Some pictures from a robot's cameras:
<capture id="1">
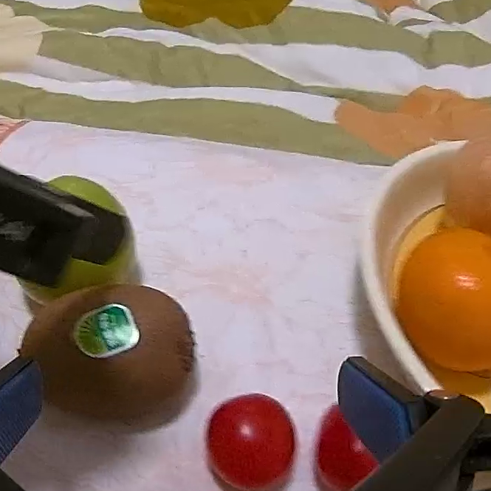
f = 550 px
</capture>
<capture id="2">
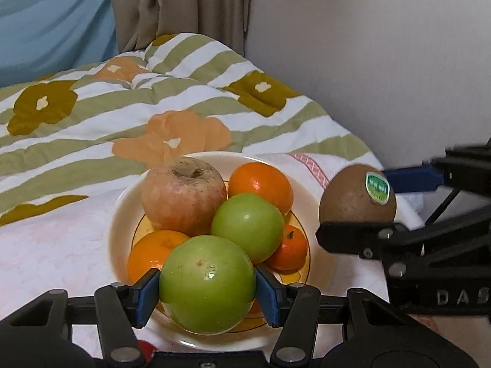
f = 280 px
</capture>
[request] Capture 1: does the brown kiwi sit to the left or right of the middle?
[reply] left
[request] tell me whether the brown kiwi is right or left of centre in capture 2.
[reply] right
